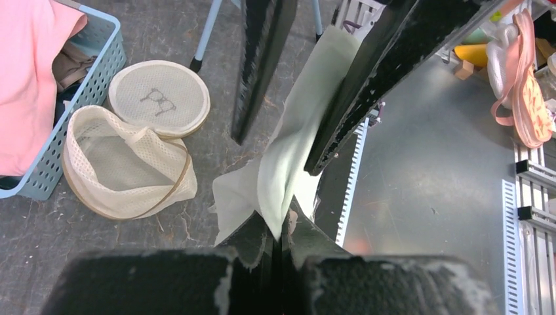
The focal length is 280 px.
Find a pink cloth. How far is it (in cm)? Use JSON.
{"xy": [39, 22], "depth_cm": 38.5}
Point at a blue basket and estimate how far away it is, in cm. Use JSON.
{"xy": [97, 39], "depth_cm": 47.4}
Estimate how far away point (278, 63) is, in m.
0.587
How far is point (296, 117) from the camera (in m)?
0.111
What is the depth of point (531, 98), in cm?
62.9
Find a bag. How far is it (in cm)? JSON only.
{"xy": [128, 168], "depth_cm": 44.3}
